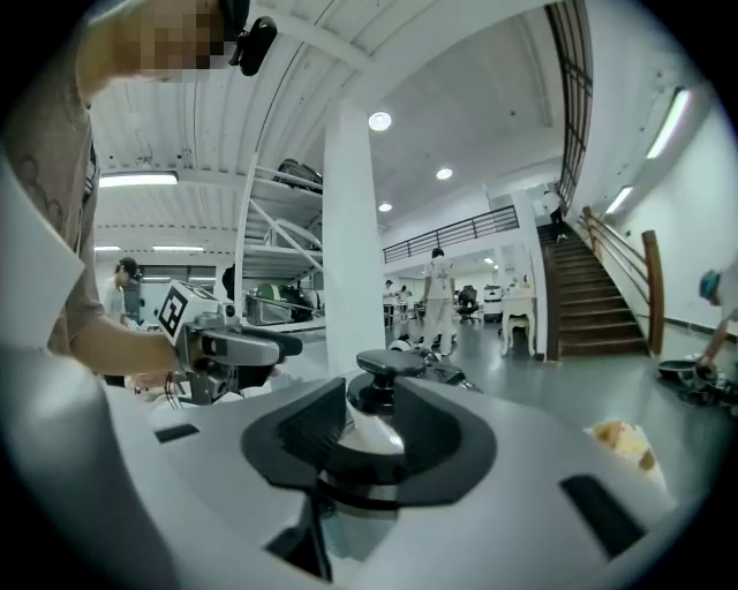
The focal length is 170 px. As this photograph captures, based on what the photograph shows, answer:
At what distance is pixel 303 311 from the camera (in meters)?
1.043

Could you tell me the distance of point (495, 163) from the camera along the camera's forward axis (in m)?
4.389

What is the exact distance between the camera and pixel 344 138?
90.4 centimetres

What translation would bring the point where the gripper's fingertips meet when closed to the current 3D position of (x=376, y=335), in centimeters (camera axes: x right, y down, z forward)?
(5.1, 19.0, 80.6)

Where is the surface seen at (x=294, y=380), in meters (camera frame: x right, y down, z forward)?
(-0.435, 0.535, 0.916)

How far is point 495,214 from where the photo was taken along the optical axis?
5.125m

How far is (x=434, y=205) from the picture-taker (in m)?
6.551

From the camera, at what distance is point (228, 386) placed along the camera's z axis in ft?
0.614

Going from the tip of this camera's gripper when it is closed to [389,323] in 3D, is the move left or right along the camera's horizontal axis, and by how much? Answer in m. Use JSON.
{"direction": "right", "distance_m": 0.661}

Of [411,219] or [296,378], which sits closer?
[296,378]

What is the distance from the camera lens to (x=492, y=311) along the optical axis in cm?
439.0

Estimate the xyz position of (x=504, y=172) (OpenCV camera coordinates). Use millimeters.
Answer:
(4897, -4263, 4550)

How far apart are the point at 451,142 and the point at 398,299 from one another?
5381mm

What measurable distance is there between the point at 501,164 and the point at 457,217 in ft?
8.350

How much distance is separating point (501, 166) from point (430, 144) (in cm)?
276.7

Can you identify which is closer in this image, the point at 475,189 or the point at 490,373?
the point at 490,373

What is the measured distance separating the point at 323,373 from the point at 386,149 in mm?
5951

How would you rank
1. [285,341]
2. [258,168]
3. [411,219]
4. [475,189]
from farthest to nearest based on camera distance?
1. [411,219]
2. [475,189]
3. [258,168]
4. [285,341]

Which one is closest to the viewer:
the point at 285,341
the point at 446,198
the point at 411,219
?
the point at 285,341

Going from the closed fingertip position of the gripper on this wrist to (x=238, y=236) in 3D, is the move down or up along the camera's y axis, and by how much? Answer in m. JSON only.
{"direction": "up", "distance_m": 0.318}

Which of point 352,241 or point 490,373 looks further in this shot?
point 490,373

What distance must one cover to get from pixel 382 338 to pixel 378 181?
21.997ft

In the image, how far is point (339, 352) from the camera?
0.846m

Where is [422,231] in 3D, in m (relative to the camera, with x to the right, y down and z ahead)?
(2.294, -2.520, 6.935)

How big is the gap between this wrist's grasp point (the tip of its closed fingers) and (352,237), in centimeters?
84.7

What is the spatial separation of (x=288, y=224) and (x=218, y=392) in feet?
3.579

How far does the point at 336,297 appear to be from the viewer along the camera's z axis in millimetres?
870
